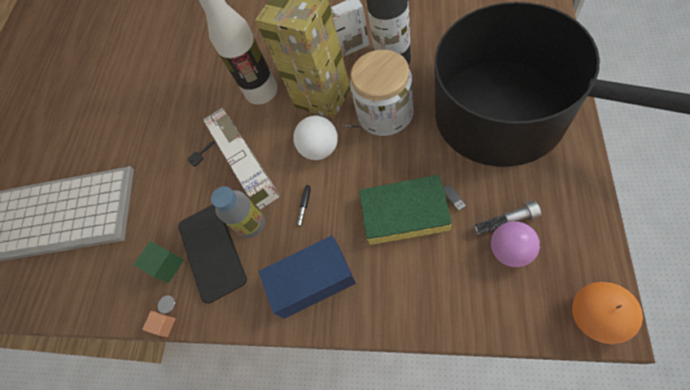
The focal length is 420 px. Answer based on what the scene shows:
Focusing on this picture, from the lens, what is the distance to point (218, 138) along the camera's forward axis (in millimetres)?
657

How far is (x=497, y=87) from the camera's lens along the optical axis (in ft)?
2.156

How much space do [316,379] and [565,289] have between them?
1.069 meters

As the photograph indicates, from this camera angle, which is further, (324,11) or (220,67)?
(220,67)

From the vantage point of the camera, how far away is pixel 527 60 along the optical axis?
0.655 m

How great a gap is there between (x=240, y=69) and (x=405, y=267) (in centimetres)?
39.1

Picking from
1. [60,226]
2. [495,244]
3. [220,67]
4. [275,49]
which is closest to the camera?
[495,244]

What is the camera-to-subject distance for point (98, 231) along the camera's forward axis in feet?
2.160

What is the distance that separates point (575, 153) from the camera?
594 mm

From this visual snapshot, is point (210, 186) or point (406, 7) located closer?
point (406, 7)

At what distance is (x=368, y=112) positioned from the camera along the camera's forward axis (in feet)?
1.995

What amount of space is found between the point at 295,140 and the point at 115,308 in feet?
1.188

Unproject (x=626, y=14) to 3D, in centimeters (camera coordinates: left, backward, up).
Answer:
(-119.8, -178.6, 76.9)

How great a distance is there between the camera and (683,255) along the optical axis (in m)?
1.359

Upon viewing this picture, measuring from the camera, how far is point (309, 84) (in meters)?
0.626

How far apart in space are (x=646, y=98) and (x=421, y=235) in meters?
0.307

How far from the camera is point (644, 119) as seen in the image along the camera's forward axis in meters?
1.574

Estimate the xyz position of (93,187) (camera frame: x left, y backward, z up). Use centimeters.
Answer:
(41.8, -69.7, 1.3)

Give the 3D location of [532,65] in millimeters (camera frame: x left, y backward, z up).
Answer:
(-293, -657, 203)

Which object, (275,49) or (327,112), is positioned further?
(327,112)

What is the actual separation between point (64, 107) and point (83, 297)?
0.399m

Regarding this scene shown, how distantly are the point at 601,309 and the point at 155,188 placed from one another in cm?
65.3

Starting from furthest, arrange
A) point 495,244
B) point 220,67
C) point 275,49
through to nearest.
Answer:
point 220,67 > point 275,49 > point 495,244
